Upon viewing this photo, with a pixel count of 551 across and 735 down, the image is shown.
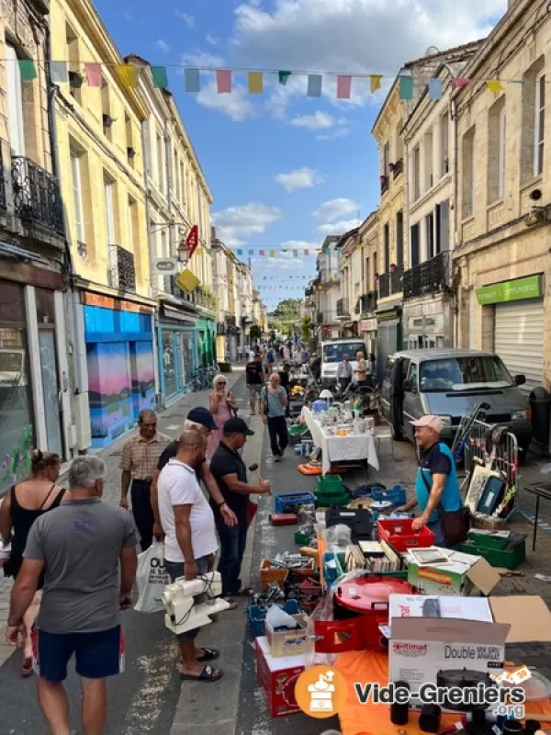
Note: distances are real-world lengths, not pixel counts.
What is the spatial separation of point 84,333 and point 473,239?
392 inches

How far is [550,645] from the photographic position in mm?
3848

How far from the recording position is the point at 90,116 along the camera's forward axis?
39.0ft

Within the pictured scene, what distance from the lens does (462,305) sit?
48.2 feet

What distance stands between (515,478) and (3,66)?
9.41 metres

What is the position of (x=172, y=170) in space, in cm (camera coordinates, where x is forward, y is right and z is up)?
(2214, -444, 846)

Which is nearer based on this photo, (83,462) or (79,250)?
(83,462)

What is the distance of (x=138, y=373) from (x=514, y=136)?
11.3 m

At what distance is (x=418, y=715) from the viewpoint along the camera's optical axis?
270 cm

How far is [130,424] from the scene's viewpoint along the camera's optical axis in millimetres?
14070

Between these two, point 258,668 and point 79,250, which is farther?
point 79,250

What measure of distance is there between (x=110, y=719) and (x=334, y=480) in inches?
169

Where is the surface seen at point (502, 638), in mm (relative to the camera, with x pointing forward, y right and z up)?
(2686, 1184, -1414)

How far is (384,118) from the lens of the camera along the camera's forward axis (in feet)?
76.9

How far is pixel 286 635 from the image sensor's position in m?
3.29

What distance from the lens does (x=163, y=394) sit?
18469mm

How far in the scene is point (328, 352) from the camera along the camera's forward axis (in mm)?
21641

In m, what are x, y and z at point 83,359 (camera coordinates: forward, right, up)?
(10.61, -3.96, 0.16)

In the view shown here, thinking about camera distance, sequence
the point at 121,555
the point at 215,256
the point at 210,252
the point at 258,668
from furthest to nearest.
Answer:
the point at 215,256 > the point at 210,252 > the point at 258,668 > the point at 121,555

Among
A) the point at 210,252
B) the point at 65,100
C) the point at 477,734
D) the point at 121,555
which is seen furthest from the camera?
the point at 210,252

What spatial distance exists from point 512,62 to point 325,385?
1135cm

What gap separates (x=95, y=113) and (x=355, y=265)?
2289 cm
